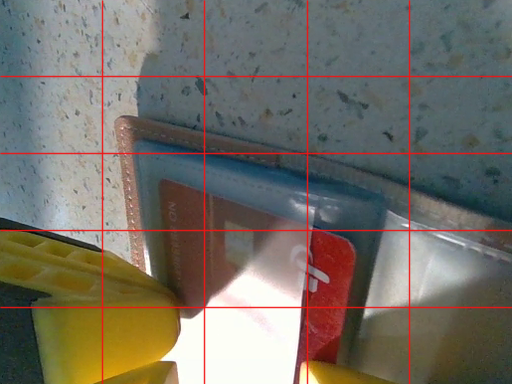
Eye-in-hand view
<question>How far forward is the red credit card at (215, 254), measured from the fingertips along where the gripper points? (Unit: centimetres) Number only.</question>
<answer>1.8</answer>
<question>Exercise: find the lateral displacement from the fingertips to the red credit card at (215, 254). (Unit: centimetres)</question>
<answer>left: 0.6</answer>
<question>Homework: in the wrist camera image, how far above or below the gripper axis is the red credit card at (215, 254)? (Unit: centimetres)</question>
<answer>up: 2.4</answer>
